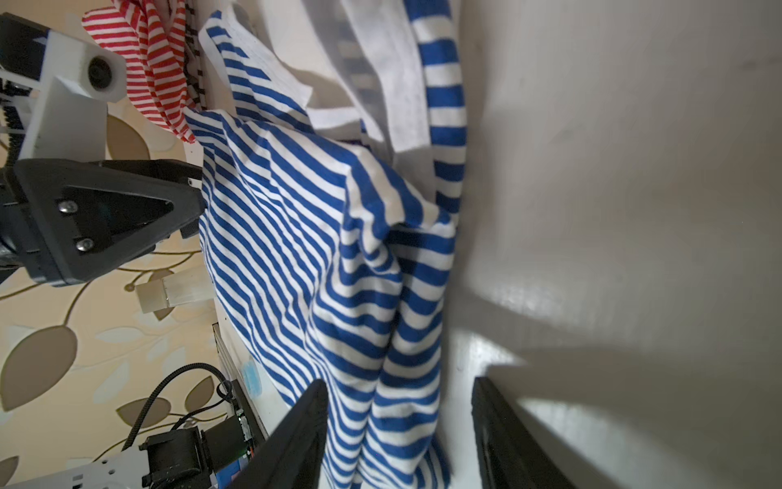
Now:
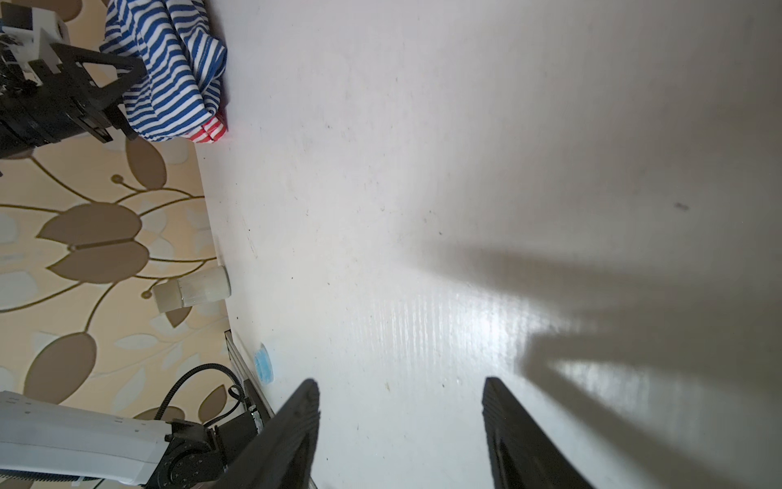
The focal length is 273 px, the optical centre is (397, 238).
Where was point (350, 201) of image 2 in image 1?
hidden
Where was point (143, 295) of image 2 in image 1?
[126, 287]
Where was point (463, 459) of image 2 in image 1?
out of view
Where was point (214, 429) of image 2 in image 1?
[201, 435]
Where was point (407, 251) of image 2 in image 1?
hidden
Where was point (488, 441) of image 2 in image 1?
on the gripper
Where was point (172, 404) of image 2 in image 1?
[159, 397]
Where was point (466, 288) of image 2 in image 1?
hidden
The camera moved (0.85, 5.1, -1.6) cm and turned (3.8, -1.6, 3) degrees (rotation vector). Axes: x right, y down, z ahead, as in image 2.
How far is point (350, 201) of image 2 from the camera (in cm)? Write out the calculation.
Same point in image 1: hidden, so can't triangulate
Depth ≈ 15.4 cm
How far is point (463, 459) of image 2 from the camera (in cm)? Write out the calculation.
Same point in image 1: out of view, so can't triangulate
Depth ≈ 12.8 cm
